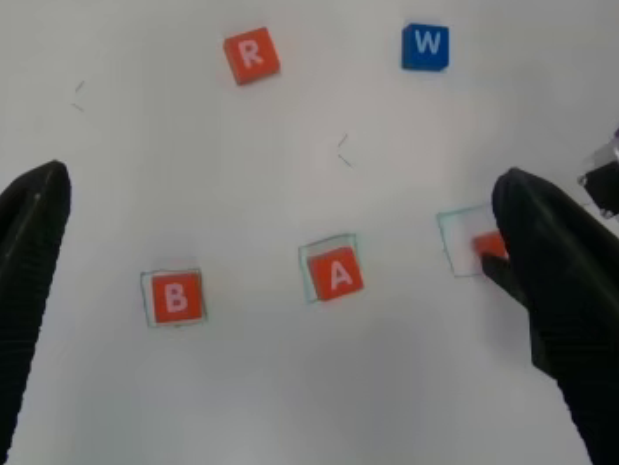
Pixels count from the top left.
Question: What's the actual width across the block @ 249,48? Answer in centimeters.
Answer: 3.1

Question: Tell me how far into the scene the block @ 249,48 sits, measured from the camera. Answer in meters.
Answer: 0.381

